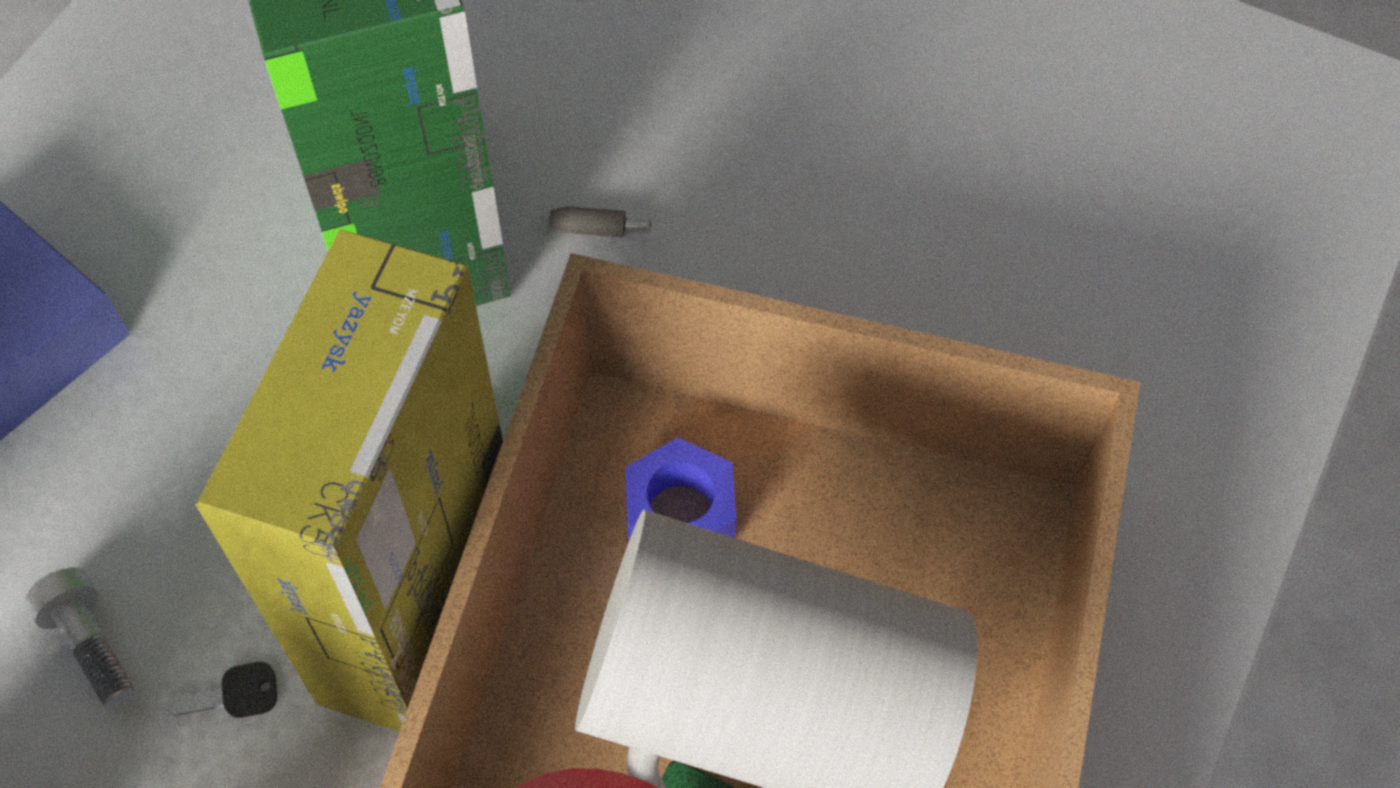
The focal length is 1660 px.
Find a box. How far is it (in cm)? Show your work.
Position in the image: (388, 125)
Opposite edges: (299, 163), (483, 133)
Apparent size = sqrt((483 - 299)^2 + (163 - 133)^2) = 186 px
Physical size ≈ 6.2 cm
Distance = focal length * physical size / apparent size = 1660 * 6.2 / 186 = 55.3 cm
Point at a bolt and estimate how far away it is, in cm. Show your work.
Position in the image: (81, 632)
Opposite edges: (47, 574), (122, 705)
Apparent size = sqrt((122 - 47)^2 + (705 - 574)^2) = 151 px
Physical size ≈ 5.4 cm
Distance = focal length * physical size / apparent size = 1660 * 5.4 / 151 = 59.4 cm
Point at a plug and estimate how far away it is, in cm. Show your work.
Position in the image: (596, 221)
Opposite edges: (549, 218), (651, 226)
Apparent size = sqrt((651 - 549)^2 + (226 - 218)^2) = 102 px
Physical size ≈ 4.1 cm
Distance = focal length * physical size / apparent size = 1660 * 4.1 / 102 = 66.7 cm
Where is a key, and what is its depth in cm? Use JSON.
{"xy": [233, 693], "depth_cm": 57.9}
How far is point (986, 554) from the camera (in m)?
0.607
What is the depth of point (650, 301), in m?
0.585
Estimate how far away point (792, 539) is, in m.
0.609
